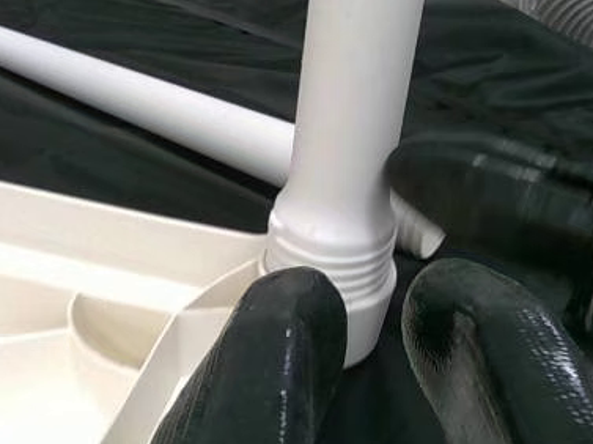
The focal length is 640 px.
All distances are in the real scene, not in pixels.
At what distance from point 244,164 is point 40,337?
14.0 centimetres

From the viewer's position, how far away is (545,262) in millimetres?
173

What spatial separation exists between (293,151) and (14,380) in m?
0.116

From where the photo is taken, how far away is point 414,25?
183 millimetres

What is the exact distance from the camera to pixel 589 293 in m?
0.165

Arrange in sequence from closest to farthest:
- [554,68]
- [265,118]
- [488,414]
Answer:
[488,414] < [265,118] < [554,68]

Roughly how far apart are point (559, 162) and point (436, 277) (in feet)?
0.339

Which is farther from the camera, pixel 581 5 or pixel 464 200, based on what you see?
pixel 581 5

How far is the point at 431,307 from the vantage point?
0.087 metres

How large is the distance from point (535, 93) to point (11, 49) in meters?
0.365

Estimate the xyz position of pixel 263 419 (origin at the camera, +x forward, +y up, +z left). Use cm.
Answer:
(6.1, -1.9, 0.3)

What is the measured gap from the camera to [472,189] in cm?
18.0

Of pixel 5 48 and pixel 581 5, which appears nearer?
pixel 5 48

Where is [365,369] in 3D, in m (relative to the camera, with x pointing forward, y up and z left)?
(0.245, -0.058, -0.027)

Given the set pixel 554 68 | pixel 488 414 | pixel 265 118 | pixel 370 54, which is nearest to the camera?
pixel 488 414

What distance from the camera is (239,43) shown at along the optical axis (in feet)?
1.620

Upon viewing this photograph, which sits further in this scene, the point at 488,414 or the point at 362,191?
the point at 362,191

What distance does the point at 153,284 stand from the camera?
9.02 inches

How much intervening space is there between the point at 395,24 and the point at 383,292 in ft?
0.297

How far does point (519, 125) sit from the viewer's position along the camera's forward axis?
1.442ft

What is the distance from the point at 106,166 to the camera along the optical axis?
0.340 metres

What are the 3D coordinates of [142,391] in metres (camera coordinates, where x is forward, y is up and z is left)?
(0.185, -0.049, 0.045)
